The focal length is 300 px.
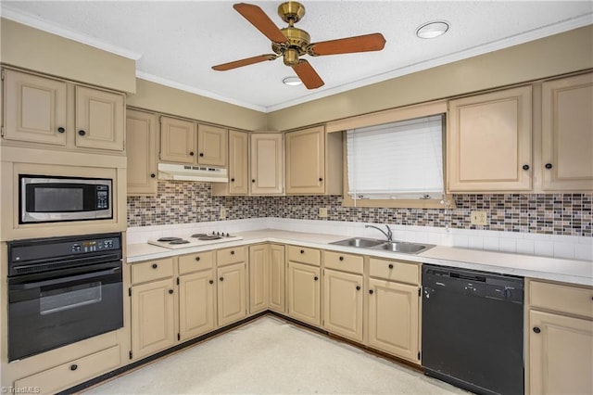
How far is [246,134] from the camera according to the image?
3.69 metres

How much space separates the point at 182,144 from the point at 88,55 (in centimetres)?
108

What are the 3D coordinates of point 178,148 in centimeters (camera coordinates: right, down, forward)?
(-119, -49, 304)

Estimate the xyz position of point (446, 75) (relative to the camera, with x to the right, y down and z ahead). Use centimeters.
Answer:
(122, -99, 245)

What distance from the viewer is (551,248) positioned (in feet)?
7.49

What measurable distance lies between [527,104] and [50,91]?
3.29 metres

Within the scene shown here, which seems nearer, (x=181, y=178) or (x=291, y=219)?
(x=181, y=178)

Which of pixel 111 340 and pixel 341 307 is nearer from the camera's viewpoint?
pixel 111 340

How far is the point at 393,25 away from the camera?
1.99 m

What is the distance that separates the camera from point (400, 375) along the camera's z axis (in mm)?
2357

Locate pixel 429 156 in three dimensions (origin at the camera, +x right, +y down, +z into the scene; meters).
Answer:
(1.26, -0.39, 2.86)

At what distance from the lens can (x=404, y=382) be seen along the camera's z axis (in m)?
2.26

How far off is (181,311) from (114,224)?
0.98 m

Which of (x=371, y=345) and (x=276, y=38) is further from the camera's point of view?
(x=371, y=345)

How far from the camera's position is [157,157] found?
2877 mm

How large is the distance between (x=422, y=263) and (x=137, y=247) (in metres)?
2.49

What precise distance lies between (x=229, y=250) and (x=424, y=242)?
1.95 meters

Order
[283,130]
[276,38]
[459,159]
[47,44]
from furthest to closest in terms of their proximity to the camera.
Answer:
[283,130], [459,159], [47,44], [276,38]

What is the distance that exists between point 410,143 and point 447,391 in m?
2.09

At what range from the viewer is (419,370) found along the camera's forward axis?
2414 millimetres

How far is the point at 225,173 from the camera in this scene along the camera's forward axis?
11.3 ft

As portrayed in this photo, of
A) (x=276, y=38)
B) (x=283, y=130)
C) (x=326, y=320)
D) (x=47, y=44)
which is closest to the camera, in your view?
(x=276, y=38)

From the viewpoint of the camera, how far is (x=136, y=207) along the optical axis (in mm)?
3027
